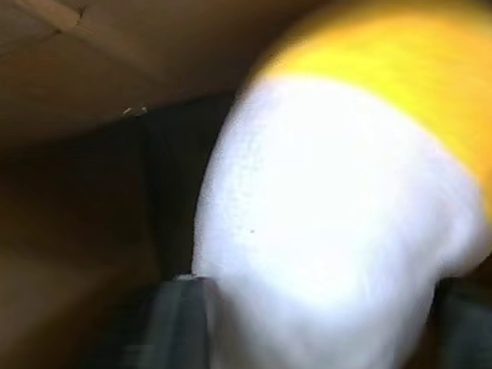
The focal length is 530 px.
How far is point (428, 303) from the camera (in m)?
0.087
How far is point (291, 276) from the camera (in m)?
0.080
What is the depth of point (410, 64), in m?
0.085
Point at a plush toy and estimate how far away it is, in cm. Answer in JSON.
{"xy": [376, 157], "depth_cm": 8.1}
